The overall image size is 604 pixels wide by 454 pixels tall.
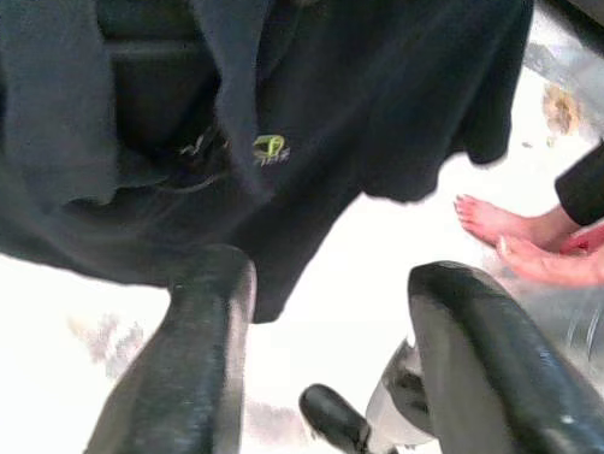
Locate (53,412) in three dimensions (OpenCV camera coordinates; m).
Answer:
(-0.366, 0.274, 0.704)

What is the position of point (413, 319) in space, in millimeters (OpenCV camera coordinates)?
(23, 19, 99)

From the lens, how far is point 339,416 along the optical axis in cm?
72.9

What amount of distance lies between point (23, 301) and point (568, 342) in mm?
755

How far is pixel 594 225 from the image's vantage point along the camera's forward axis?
94.3cm

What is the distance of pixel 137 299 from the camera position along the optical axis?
2.627 feet

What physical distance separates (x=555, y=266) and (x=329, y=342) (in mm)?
444

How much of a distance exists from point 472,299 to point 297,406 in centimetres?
75.9

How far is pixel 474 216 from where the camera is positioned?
1.043 meters

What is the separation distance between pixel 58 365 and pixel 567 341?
69.7 centimetres

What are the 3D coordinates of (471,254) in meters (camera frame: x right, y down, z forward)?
(0.351, 0.058, 1.016)

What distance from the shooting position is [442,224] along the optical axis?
1035 mm

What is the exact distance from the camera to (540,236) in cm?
97.1

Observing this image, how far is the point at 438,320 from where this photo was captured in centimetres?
8.2

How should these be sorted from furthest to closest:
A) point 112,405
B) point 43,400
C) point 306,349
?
point 306,349 → point 43,400 → point 112,405

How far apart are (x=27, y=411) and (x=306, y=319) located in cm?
45.2

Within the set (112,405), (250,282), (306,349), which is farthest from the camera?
(306,349)

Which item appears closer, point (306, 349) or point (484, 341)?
point (484, 341)

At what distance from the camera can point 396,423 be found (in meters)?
0.511

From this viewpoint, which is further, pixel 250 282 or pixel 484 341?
pixel 250 282

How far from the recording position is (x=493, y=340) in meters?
0.067

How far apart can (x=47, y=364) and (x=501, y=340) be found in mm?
803
